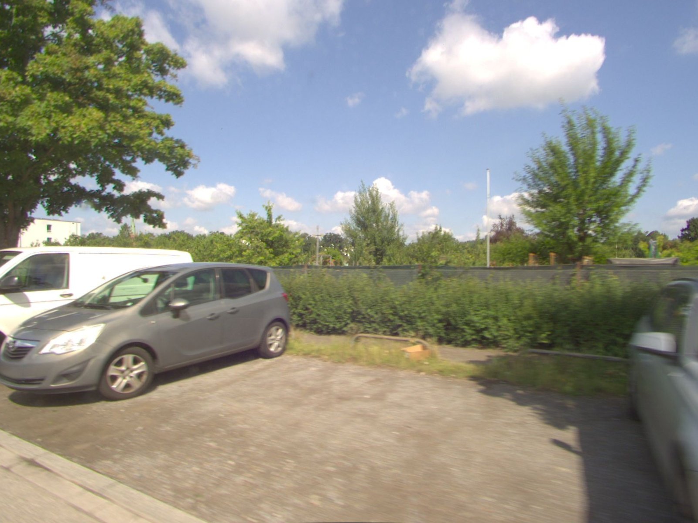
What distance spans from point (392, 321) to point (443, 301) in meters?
1.22

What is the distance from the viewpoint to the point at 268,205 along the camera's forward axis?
20183 mm

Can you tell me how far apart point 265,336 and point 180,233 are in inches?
970

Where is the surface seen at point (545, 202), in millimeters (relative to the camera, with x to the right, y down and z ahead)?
(4953, -1440, 10833)

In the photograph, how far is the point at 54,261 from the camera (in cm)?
765

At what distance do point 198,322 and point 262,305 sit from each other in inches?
50.1

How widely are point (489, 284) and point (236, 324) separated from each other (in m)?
5.18

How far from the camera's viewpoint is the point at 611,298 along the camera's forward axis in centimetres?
720

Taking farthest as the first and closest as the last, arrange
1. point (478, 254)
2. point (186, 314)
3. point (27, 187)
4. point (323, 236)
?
point (478, 254)
point (323, 236)
point (27, 187)
point (186, 314)

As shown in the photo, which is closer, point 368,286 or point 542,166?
point 368,286

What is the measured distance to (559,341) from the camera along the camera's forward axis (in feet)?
24.3

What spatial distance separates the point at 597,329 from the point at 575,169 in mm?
5525

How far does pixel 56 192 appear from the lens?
884 cm

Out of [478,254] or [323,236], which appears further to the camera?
[478,254]

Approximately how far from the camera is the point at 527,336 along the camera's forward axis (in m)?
7.74

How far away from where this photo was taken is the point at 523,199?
11.7 metres

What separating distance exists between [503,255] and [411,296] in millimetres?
8322

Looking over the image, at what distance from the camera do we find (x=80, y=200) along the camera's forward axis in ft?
34.8

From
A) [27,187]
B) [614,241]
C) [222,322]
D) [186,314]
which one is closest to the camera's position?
[186,314]

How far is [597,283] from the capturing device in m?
7.83

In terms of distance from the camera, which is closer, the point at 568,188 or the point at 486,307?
the point at 486,307

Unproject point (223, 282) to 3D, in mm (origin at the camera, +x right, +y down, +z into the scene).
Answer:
(-1919, 314, 6521)

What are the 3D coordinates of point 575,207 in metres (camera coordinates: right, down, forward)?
(5.49, -1.25, 10.42)
